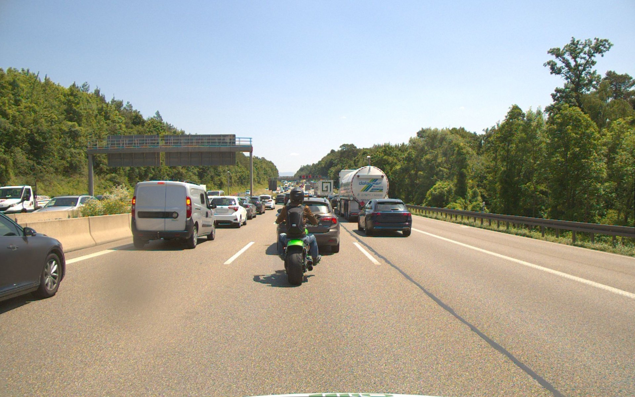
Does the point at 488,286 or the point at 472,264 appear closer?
the point at 488,286

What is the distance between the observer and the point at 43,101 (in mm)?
78062

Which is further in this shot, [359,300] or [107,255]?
[107,255]

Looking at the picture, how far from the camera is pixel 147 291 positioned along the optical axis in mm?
8584

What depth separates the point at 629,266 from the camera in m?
12.5

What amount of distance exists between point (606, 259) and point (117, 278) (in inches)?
471

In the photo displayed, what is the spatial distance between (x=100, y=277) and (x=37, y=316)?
10.9ft

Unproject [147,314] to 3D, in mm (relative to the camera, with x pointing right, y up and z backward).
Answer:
(-2256, -1465, -6886)

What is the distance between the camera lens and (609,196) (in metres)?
41.3

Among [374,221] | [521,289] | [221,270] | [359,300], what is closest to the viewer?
[359,300]

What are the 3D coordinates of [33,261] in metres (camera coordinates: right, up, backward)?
(-3.93, -0.86, -7.26)

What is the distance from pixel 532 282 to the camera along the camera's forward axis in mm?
9952

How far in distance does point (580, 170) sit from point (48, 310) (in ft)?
138

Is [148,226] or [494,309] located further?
[148,226]

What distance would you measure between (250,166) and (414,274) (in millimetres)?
62110

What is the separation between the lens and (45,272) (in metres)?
7.70

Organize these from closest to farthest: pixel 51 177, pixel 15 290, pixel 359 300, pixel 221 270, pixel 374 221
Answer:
1. pixel 15 290
2. pixel 359 300
3. pixel 221 270
4. pixel 374 221
5. pixel 51 177

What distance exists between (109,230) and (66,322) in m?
11.6

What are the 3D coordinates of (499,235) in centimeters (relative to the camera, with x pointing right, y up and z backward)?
(764, -164, -2311)

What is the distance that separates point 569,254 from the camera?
50.0 ft

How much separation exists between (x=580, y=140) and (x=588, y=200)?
4806 millimetres

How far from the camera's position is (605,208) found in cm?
4089

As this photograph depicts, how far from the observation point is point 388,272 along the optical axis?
1099 centimetres
